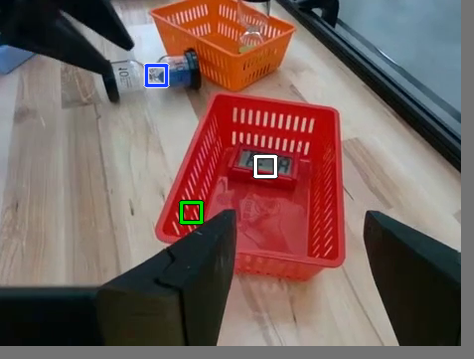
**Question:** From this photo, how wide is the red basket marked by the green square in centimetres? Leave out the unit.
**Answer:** 11.4

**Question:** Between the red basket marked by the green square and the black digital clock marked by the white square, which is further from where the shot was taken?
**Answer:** black digital clock

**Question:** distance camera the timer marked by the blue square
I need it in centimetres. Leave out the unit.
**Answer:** 37.5

